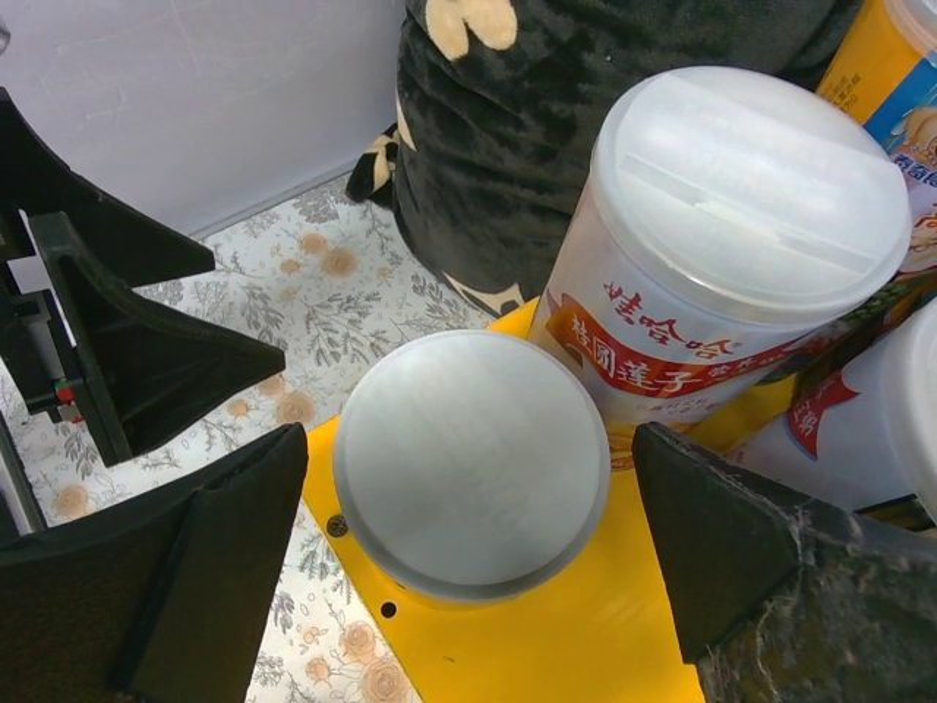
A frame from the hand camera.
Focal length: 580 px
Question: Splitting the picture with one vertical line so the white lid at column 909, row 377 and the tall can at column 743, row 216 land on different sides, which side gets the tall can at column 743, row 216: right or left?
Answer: left

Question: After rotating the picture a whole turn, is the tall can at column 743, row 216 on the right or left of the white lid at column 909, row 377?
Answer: left

